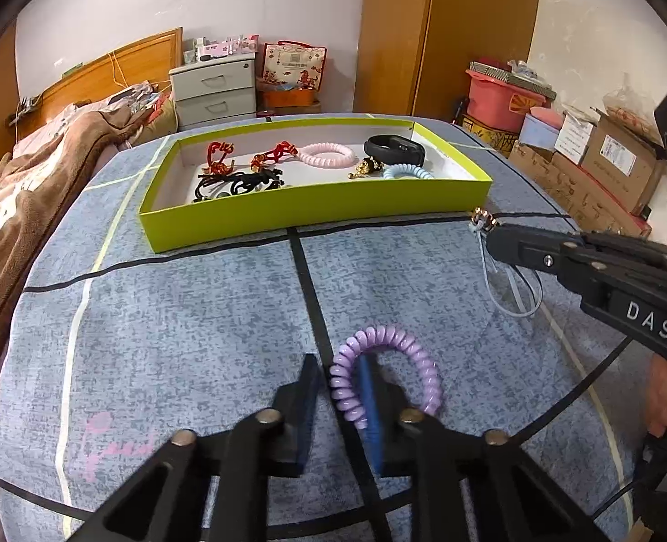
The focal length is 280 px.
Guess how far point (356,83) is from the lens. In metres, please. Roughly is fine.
1.47 m or so.

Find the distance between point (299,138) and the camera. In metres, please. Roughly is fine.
Roughly 0.28 m from the viewpoint.

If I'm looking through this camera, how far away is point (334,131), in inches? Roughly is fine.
11 in, roughly.

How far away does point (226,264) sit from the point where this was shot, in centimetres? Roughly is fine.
16 cm, roughly.

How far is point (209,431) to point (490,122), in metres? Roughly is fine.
Around 1.19 m.

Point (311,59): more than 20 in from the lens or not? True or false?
true

